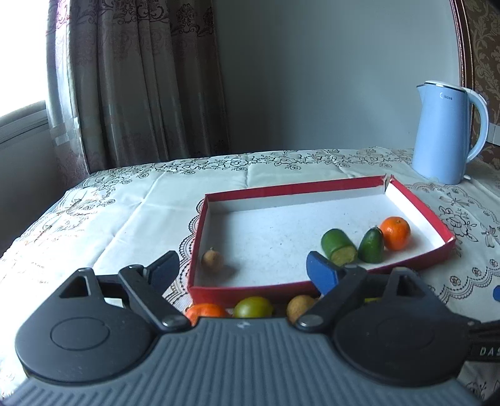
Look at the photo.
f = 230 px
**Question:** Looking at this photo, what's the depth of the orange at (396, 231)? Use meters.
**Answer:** Roughly 0.231 meters from the viewpoint.

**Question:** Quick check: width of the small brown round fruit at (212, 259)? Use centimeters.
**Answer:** Around 2.6 centimeters across.

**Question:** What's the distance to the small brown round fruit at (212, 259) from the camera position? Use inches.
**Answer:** Around 9.8 inches.

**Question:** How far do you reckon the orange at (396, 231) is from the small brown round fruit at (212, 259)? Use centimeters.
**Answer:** Somewhere around 21.8 centimeters.

